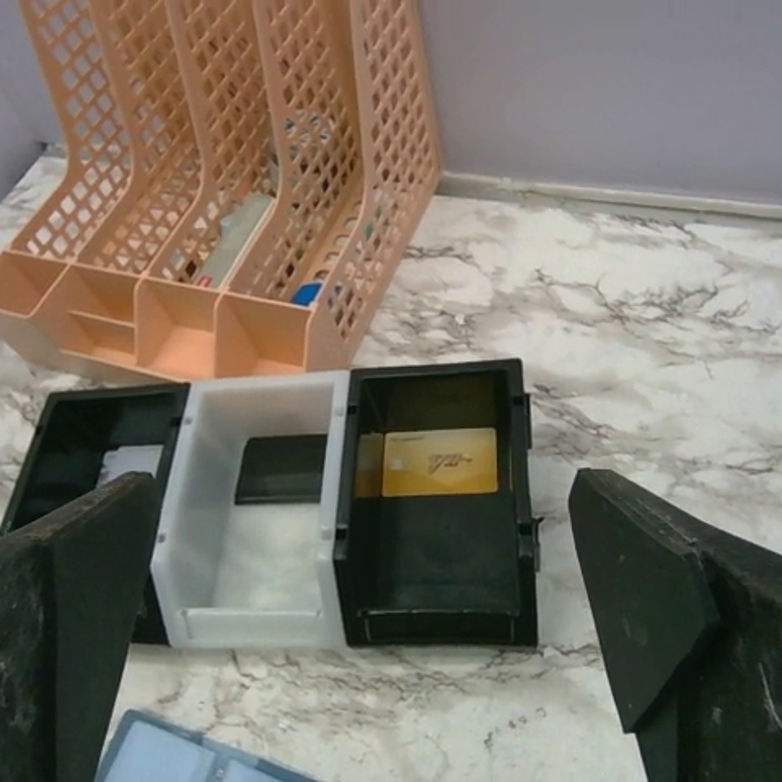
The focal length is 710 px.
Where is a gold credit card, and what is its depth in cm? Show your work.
Position in the image: (442, 460)
Edge pixels: (438, 431), (440, 495)
Size in the image = √((440 − 438)² + (495 − 431)²) = 64 px
Actual size ≈ 4.9 cm
Distance = focal length × actual size ÷ size in the image = 710 × 4.9 ÷ 64 = 54.4 cm
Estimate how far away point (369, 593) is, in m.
0.470
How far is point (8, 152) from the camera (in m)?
0.875
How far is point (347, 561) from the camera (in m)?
0.430
